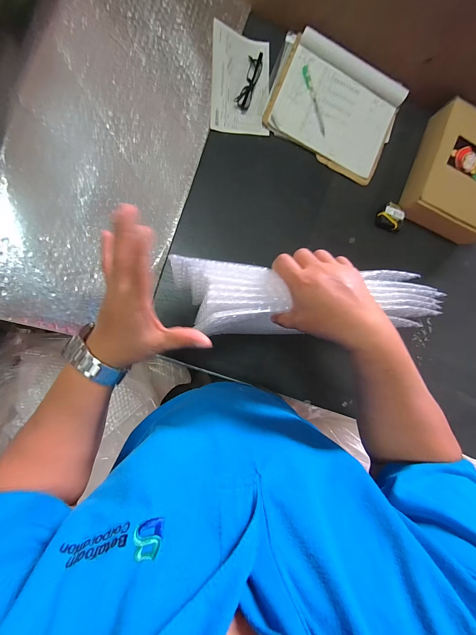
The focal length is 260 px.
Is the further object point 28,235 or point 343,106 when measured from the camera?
point 343,106

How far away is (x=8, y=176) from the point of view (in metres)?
0.432

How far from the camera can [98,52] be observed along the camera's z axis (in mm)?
474

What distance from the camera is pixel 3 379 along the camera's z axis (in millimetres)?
719

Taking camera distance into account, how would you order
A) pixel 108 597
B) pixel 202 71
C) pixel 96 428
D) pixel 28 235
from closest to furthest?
pixel 108 597 → pixel 96 428 → pixel 28 235 → pixel 202 71

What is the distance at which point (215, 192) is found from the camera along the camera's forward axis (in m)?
0.619

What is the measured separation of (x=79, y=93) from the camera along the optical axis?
18.58 inches

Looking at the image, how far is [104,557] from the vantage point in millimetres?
159

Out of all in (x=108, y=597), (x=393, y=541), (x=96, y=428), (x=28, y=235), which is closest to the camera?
(x=108, y=597)

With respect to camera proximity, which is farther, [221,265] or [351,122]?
[351,122]

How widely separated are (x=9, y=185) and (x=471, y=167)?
958 mm

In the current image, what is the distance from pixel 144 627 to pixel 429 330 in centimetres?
77.9

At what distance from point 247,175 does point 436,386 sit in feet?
2.317

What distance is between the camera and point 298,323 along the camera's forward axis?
28.5 cm

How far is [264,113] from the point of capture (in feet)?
1.972

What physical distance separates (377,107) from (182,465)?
859 mm

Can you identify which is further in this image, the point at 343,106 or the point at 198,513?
the point at 343,106

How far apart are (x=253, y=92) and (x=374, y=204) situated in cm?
39.2

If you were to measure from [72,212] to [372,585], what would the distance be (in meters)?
0.616

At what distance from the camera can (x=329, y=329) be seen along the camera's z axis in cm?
26.2

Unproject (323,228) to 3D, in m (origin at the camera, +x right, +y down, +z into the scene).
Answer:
(0.215, -0.223, 0.655)

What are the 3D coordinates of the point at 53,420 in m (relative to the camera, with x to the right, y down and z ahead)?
(-0.180, 0.100, 0.254)

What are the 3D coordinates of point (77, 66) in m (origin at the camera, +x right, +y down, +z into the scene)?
(-0.285, -0.445, 0.463)
